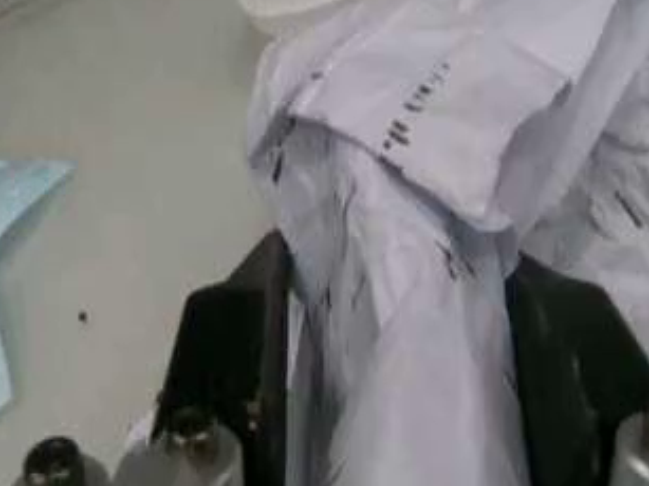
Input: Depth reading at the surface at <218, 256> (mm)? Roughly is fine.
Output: 185
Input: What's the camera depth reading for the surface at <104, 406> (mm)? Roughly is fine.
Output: 165
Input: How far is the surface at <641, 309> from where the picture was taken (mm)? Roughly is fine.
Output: 132
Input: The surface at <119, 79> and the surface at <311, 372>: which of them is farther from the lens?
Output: surface at <119, 79>
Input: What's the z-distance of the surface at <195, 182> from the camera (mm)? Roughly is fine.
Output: 215
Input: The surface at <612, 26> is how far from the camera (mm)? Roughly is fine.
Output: 144
